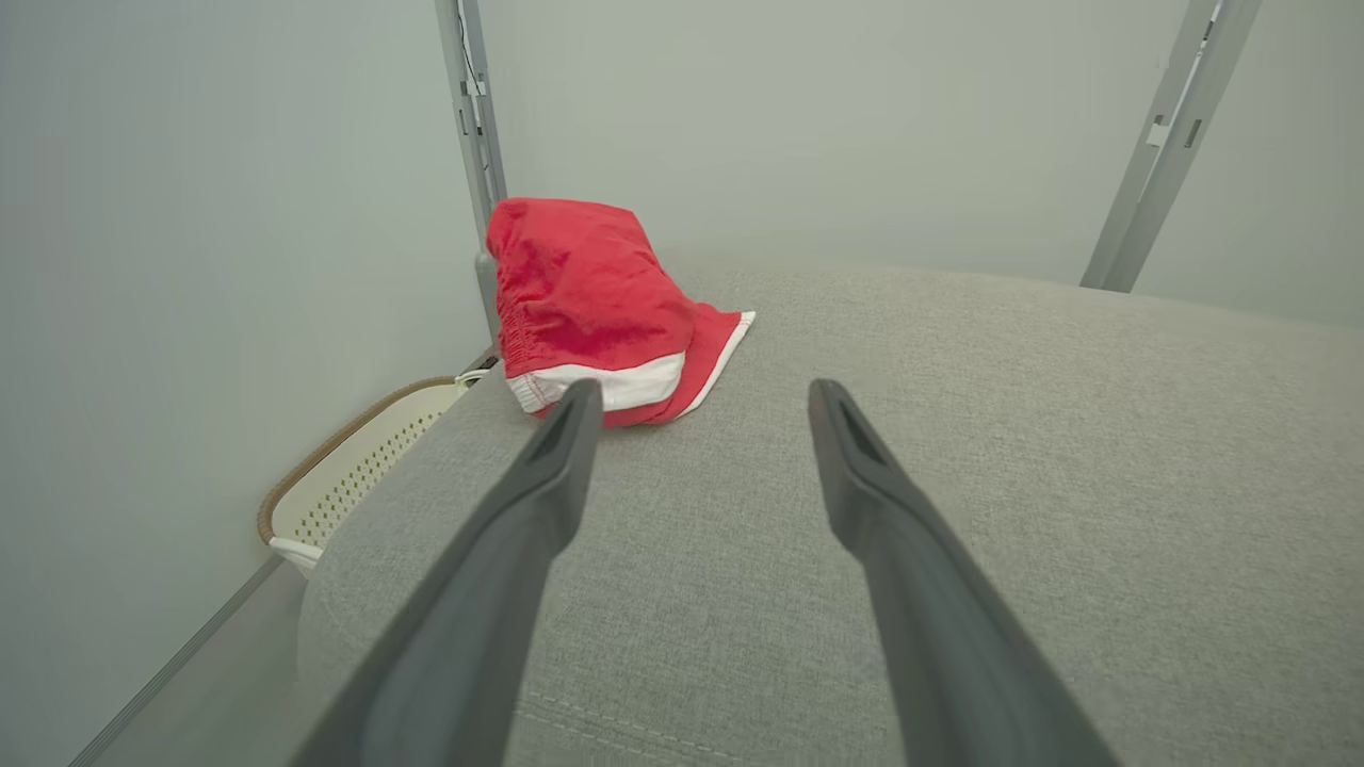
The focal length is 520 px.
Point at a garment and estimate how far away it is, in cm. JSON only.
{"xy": [603, 323], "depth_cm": 30.2}
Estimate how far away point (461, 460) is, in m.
0.304
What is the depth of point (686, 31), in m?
0.737
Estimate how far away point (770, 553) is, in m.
0.247
